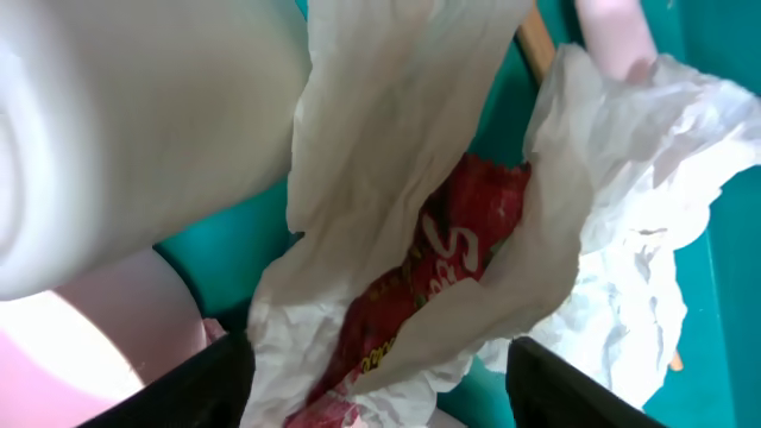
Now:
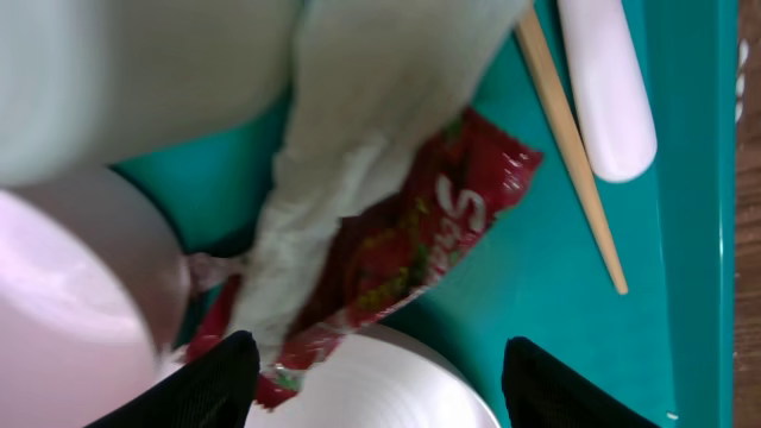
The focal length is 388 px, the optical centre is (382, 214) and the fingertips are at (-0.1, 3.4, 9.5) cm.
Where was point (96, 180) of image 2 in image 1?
[130, 265]
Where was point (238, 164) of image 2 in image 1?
[255, 231]
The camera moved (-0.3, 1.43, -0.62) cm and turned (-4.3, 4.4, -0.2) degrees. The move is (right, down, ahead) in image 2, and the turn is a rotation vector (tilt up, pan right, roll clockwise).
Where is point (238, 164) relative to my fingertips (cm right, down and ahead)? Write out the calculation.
Match in image 1: (255, 231)
Lens distortion: small
Corrected for the turn = (255, 231) rotated by (4.3, -4.4, 0.2) degrees = (221, 201)
Disparity in y = 201 - 164 = 37 px
Pixels from centre = 201 - 214 = -13 px
Depth = (focal length × move down - pixels from centre × move ahead) / disparity = (388 × 1.43 - (-13) × (-0.62)) / 37 = (554.84 - 8.06) / 37 = 546.78 / 37 = 14.8 cm
Right of the camera = (x - centre x) × depth / focal length = (238 - 382) × 14.8 / 388 = -5.5 cm
Down from the camera = (y - centre y) × depth / focal length = (164 - 214) × 14.8 / 388 = -1.9 cm
Offset = (right, down, depth) - fingertips = (-5.5, -1.9, 14.8) - (-0.1, 3.4, 9.5) = (-5.4, -5.3, 5.3) cm
Would closing now pinch that exact spot? no
